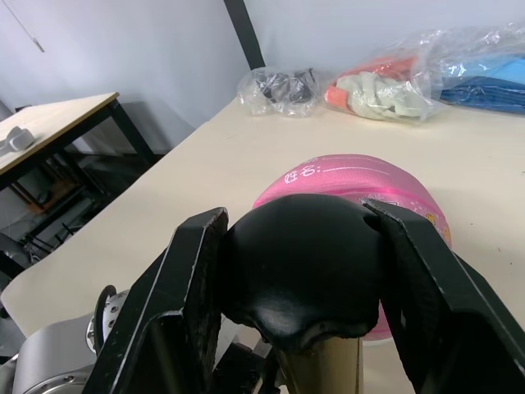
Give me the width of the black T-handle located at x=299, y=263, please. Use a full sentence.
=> A gripper closing on the black T-handle located at x=299, y=263 needs an opening of about 1.5 in.
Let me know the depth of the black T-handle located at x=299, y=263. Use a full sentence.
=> The depth of the black T-handle located at x=299, y=263 is 2.8 in.
